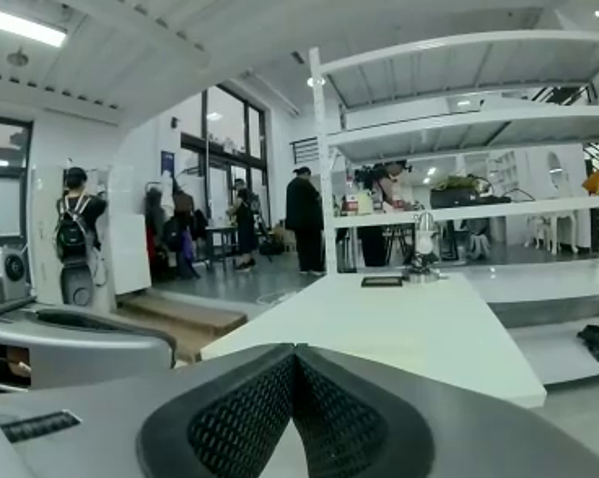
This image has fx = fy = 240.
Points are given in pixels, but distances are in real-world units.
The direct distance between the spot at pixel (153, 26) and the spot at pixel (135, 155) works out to 2.11 m.
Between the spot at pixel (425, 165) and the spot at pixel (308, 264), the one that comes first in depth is the spot at pixel (308, 264).
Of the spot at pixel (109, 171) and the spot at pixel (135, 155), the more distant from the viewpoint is the spot at pixel (135, 155).
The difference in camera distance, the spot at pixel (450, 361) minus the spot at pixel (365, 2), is -1.03 m.
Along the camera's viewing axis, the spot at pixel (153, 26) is 1.45 m out.
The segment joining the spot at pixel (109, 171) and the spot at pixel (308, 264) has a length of 2.77 m.
